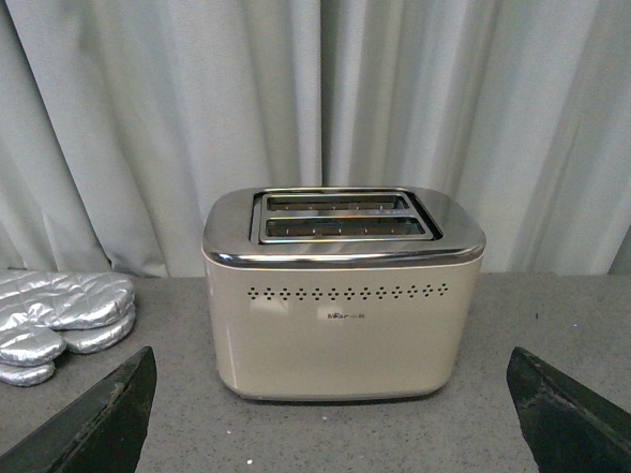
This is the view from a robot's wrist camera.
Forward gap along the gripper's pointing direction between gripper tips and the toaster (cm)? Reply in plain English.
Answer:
About 21.7 centimeters along the axis.
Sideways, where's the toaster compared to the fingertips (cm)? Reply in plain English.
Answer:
Approximately 3.5 centimeters right.
